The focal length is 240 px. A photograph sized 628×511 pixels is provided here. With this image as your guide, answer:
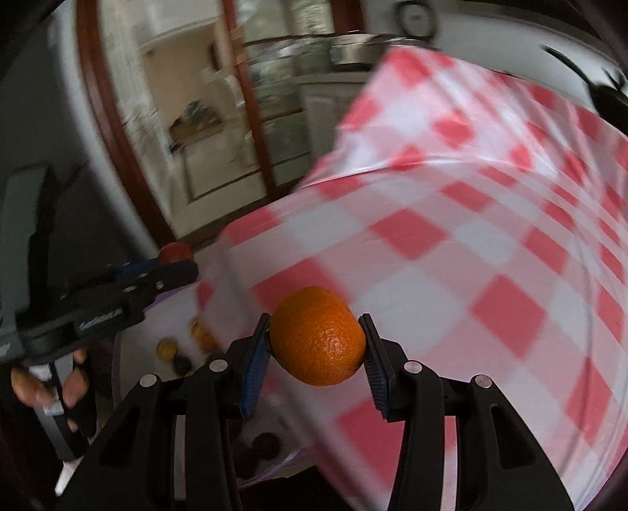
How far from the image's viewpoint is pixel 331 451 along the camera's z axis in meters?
0.097

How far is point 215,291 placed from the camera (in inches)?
8.63

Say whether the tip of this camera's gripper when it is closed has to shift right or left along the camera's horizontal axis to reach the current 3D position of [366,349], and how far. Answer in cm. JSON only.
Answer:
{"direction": "right", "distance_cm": 2.1}

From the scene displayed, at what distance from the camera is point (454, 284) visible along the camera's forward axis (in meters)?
0.158

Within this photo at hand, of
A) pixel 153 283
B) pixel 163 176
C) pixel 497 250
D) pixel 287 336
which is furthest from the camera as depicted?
pixel 163 176

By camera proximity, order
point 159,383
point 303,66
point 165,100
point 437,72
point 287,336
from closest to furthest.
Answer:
point 159,383 < point 287,336 < point 437,72 < point 303,66 < point 165,100

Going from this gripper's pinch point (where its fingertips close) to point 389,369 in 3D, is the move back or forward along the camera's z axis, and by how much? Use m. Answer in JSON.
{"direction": "back", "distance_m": 0.054}

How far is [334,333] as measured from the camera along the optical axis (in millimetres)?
90

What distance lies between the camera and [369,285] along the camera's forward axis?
6.66 inches

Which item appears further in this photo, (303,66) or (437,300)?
(303,66)

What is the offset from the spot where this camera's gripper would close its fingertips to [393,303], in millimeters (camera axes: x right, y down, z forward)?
(52, -8, 27)

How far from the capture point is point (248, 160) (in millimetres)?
2203

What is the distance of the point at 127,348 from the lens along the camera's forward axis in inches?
12.02

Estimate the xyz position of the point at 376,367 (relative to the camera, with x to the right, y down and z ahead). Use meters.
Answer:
(0.022, 0.039, 0.080)

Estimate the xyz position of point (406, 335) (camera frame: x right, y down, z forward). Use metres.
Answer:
(0.057, 0.046, 0.138)

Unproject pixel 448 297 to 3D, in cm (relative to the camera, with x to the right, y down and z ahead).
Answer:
(9.4, 2.6, 15.1)

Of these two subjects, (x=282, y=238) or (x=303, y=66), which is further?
(x=303, y=66)

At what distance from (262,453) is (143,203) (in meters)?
1.330

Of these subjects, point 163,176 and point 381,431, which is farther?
point 163,176

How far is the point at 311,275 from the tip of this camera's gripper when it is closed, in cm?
5.9

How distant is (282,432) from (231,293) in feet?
0.729

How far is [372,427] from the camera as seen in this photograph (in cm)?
10.4

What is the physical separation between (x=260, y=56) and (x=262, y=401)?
5.191 ft

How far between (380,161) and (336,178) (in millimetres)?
60

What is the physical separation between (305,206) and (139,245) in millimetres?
1339

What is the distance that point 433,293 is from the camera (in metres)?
0.156

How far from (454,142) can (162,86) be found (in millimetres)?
4333
